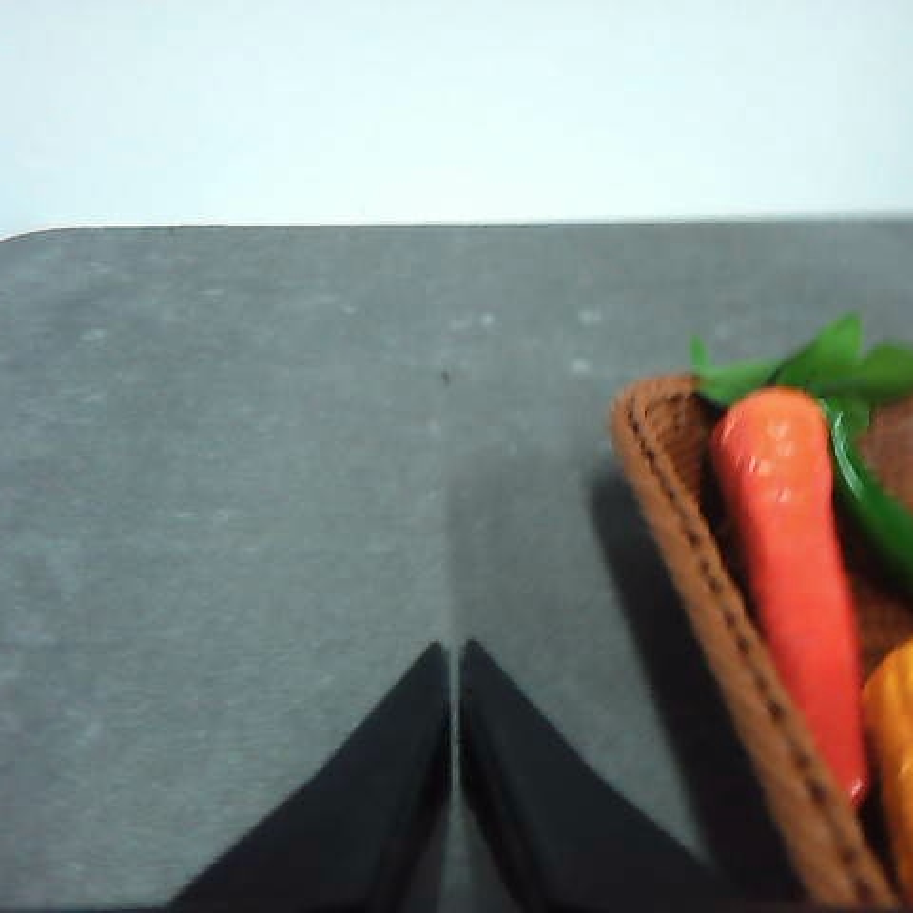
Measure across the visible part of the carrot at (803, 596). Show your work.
Physical span: about 2.9 cm
Edge pixels: (754, 604), (848, 590)
Apparent span = sqrt((848 - 754)^2 + (604 - 590)^2) = 95 px
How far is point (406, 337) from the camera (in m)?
0.539
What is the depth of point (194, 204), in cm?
71.3
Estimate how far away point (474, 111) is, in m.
0.694
